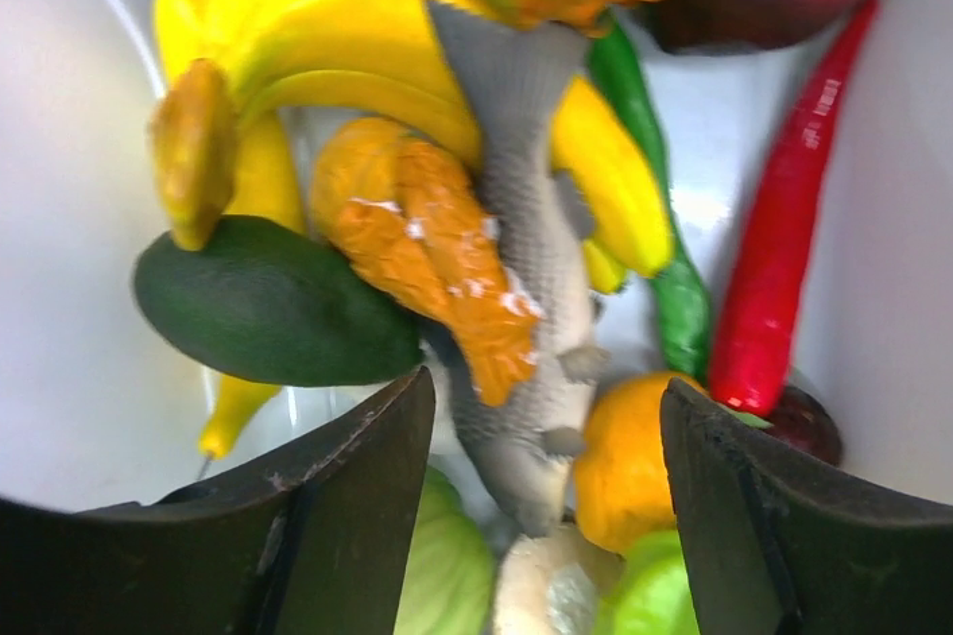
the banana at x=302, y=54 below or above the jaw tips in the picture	above
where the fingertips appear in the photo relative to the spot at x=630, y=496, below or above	above
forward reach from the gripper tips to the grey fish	9.9 cm
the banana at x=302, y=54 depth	18.3 cm
